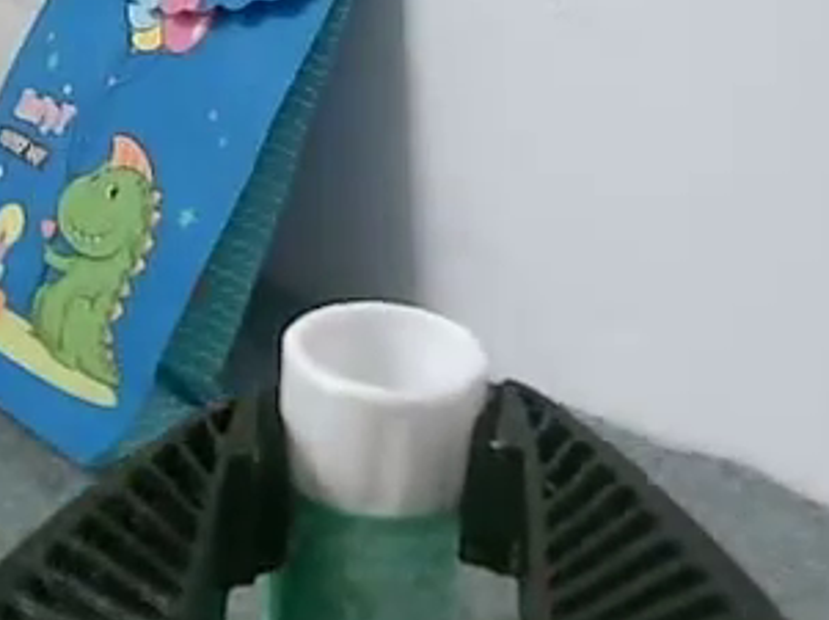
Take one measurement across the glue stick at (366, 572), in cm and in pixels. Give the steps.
Real size ≈ 1.8 cm
Endpoints: (283, 566), (456, 580)
Apparent size = √((456 − 283)² + (580 − 566)²) = 174 px
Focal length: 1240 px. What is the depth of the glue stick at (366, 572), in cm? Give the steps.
Distance from the camera = focal length × real size / apparent size = 1240 × 1.8 / 174 = 12.8 cm
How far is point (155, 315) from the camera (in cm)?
51.6
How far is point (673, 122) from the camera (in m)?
0.470
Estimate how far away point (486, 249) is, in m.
0.556
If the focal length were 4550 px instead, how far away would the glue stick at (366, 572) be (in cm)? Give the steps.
Distance from the camera = focal length × real size / apparent size = 4550 × 1.8 / 174 = 47.1 cm
